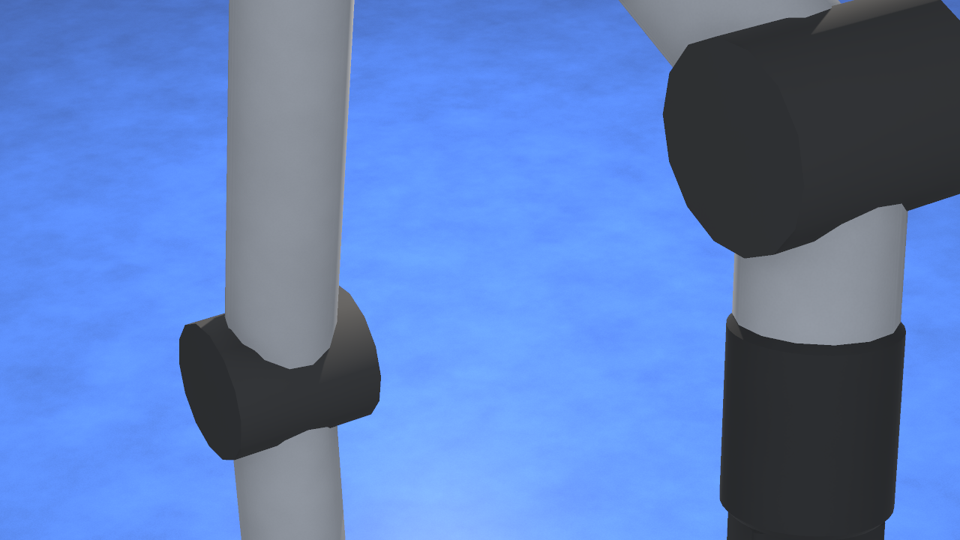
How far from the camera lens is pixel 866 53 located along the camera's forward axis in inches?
26.97

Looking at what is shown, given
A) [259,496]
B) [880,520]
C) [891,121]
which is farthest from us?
[259,496]

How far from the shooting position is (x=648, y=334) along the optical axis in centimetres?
152.6

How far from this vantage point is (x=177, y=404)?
1.457 m

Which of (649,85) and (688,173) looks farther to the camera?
(649,85)

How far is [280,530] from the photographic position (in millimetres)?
1132

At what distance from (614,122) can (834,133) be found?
1208mm

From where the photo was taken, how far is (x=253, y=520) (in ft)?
3.727

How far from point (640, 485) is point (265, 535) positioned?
302mm

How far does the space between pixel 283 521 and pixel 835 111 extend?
21.20 inches

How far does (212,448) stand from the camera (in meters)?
1.120

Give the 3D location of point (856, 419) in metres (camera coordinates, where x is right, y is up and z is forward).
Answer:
(0.127, -0.051, 0.717)

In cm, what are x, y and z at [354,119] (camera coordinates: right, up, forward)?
(-11.2, 13.5, 190.1)

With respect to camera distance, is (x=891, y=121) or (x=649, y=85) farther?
(x=649, y=85)

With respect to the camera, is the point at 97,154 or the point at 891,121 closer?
the point at 891,121

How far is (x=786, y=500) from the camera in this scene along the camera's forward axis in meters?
0.727

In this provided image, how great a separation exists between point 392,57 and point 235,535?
0.817m

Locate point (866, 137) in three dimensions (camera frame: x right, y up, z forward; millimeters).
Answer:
(123, 42, 678)

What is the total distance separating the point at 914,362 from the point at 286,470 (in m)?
0.544

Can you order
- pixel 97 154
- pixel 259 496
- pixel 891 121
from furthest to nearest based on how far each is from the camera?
pixel 97 154
pixel 259 496
pixel 891 121

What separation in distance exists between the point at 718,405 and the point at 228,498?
1.101 ft

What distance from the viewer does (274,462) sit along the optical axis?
1.113 meters

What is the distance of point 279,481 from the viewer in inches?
44.01
